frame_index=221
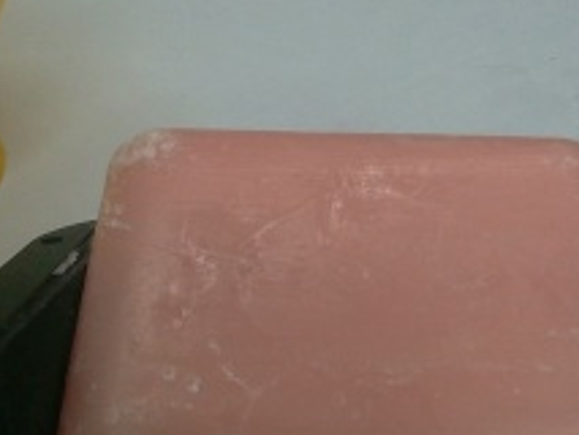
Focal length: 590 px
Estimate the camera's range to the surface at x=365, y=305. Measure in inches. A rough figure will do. 3 inches.
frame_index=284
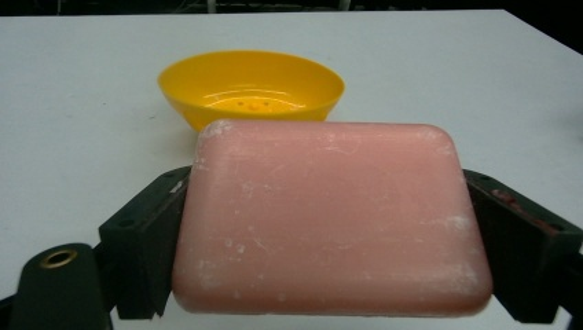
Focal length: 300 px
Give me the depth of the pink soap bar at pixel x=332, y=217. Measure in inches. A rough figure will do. 3 inches.
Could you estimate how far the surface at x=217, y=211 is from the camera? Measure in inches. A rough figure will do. 3 inches.
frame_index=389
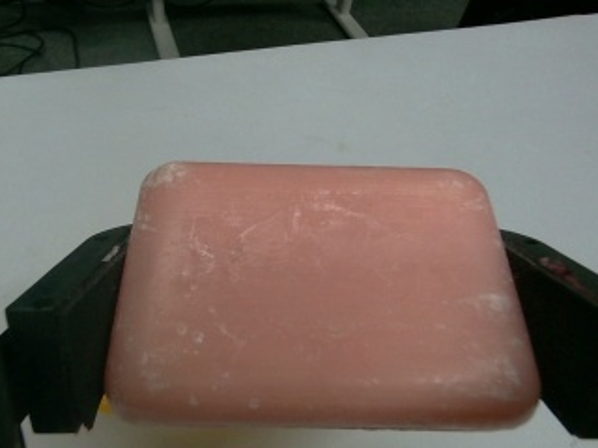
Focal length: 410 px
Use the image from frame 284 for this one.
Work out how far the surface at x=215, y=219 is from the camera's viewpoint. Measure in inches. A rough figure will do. 3 inches.
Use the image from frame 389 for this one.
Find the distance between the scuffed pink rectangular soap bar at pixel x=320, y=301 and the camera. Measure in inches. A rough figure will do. 3 inches.
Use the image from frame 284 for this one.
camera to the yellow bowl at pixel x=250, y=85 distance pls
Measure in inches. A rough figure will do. 9 inches.
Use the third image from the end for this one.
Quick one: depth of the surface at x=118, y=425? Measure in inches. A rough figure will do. 3 inches.
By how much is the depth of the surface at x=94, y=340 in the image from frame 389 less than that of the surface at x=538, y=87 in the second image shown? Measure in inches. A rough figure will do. 12 inches.
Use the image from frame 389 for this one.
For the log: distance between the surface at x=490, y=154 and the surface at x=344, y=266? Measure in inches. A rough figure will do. 11 inches.
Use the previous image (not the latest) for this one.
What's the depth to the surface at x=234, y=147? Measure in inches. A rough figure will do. 3 inches.
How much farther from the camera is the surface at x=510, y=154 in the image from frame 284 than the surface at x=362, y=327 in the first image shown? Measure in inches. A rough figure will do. 8 inches.
